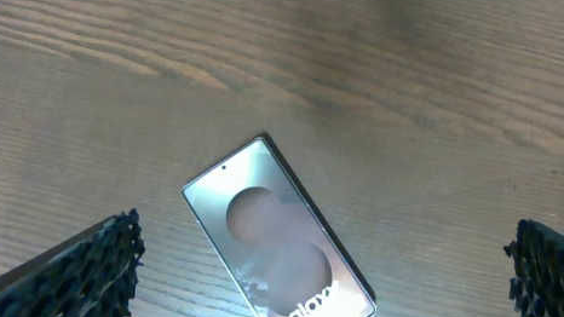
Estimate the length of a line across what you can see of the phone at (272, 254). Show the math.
True span: about 8.2 cm
Edge pixels: (234, 280), (324, 220)
Span in the image = sqrt((324 - 234)^2 + (280 - 220)^2) = 108 px
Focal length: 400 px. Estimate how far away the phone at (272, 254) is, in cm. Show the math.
Depth = focal length * true span / span in the image = 400 * 8.2 / 108 = 30.4 cm
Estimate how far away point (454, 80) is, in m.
0.351
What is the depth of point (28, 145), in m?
0.316
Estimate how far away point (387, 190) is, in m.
0.326
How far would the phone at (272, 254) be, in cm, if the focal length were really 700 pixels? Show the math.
Depth = focal length * true span / span in the image = 700 * 8.2 / 108 = 53.1 cm
